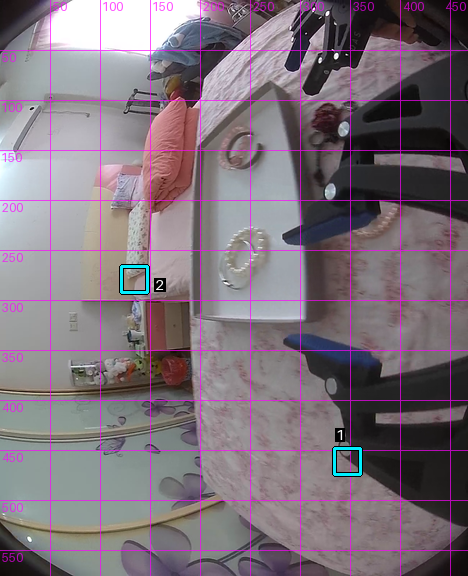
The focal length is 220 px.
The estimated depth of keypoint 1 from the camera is 0.154 m.
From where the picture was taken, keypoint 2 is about 2.011 m away.
